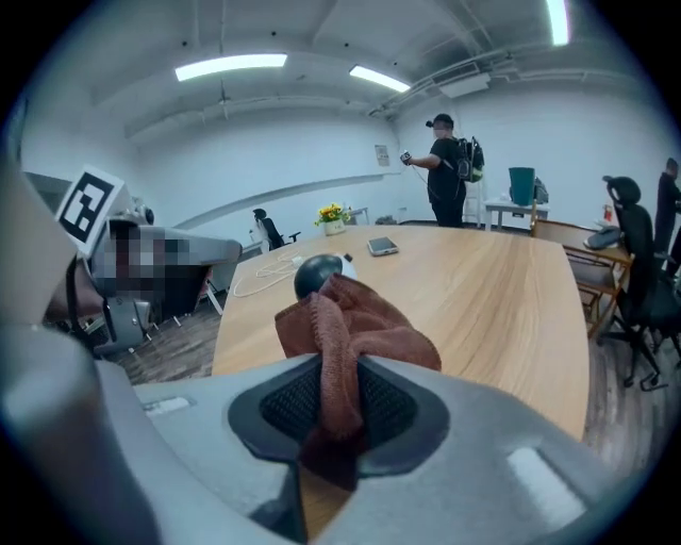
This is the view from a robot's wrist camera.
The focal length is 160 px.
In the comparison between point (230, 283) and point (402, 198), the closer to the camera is point (230, 283).
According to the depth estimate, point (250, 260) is 0.9 m from the camera.
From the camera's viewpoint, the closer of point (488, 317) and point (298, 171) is point (488, 317).
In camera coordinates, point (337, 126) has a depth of 2.7 m.
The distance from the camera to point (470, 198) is 2.7 m.
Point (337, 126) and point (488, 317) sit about 4.1 m from each other.
